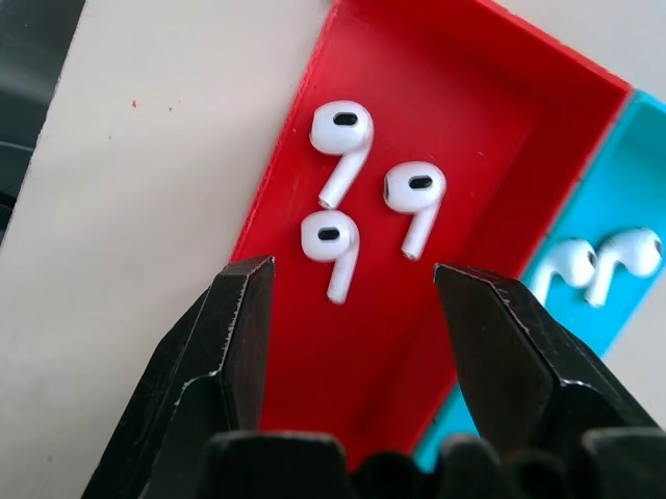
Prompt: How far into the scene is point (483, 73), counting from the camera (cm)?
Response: 12

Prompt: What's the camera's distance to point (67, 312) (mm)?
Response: 137

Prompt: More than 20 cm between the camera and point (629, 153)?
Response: no

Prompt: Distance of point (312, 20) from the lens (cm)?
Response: 12

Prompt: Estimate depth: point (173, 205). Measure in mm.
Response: 130

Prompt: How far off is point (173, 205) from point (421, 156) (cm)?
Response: 8

